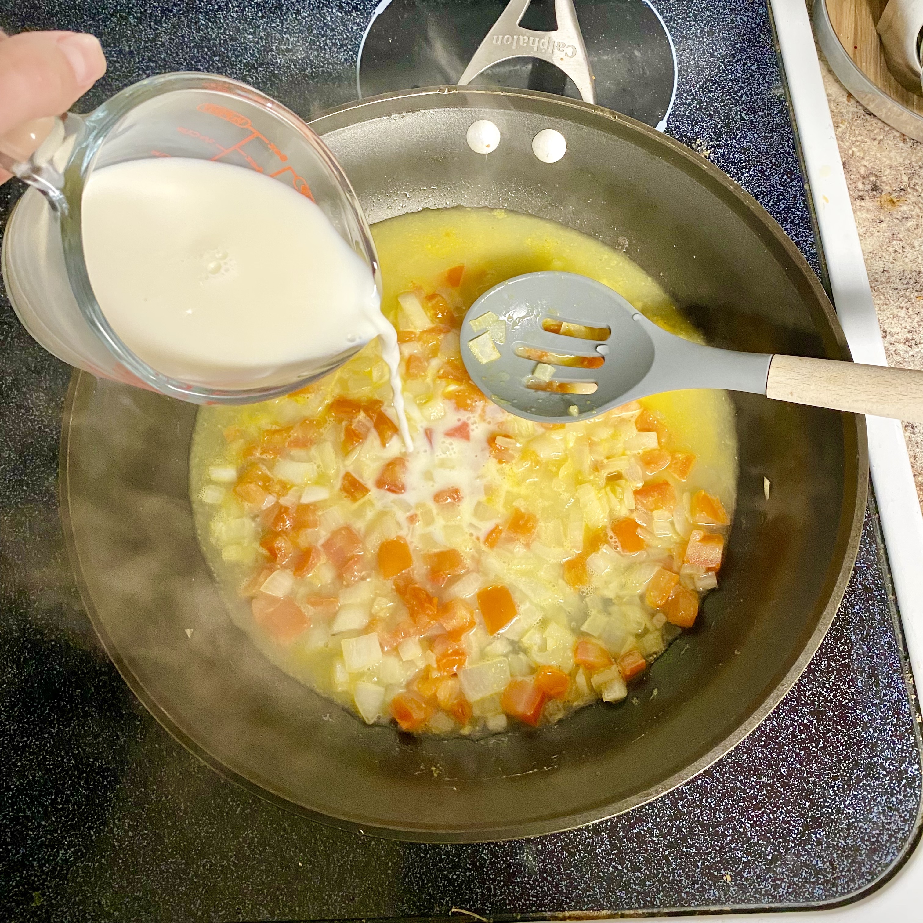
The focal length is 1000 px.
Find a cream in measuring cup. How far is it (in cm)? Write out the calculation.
Location: (226, 274)
Edges: (82, 208), (398, 354)
Apparent span = √((398 − 82)² + (354 − 208)²) = 348 px
Real span ≈ 10.5 cm
Distance from the camera = focal length × real span ÷ apparent span = 1000 × 10.5 ÷ 348 = 30.2 cm
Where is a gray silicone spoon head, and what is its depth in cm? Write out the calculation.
Location: (585, 350)
Edges: (461, 333), (768, 372)
Apparent span = √((768 − 461)² + (372 − 333)²) = 309 px
Real span ≈ 11.7 cm
Distance from the camera = focal length × real span ÷ apparent span = 1000 × 11.7 ÷ 309 = 37.9 cm
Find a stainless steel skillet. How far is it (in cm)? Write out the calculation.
Location: (592, 741)
Edges: (194, 747), (803, 265)
Apparent span = √((803 − 194)² + (747 − 265)²) = 777 px
Real span ≈ 27.5 cm
Distance from the camera = focal length × real span ÷ apparent span = 1000 × 27.5 ÷ 777 = 35.4 cm
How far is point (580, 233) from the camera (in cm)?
39.9
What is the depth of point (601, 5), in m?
0.40
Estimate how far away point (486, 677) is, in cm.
36.1
